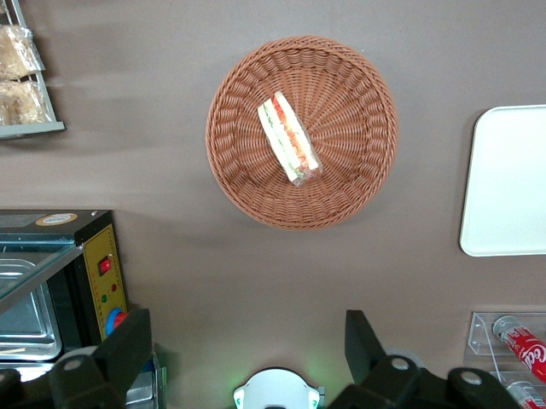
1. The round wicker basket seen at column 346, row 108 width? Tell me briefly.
Just about 29.1 centimeters.
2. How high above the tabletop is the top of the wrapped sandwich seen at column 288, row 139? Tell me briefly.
It reaches 13.2 centimeters.
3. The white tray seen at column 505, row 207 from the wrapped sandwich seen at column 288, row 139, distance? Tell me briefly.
Around 41.9 centimeters.
